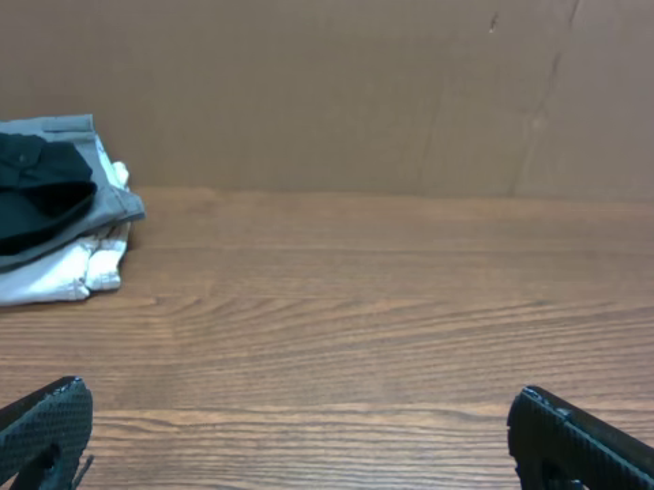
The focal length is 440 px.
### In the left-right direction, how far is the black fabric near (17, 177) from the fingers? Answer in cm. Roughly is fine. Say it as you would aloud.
Twenty-five centimetres left.

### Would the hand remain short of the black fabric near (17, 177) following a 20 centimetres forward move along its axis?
Yes.

